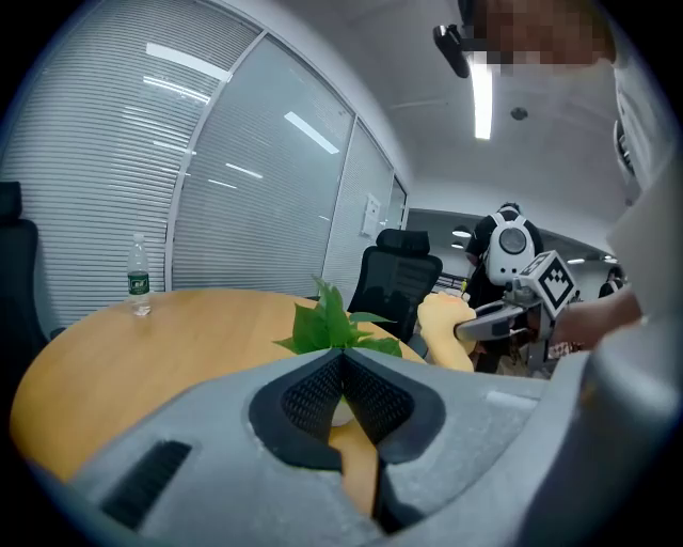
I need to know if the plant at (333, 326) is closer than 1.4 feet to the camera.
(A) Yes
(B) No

A

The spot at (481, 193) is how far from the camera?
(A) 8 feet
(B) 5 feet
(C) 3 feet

A

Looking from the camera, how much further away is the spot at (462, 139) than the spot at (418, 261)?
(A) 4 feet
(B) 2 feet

A

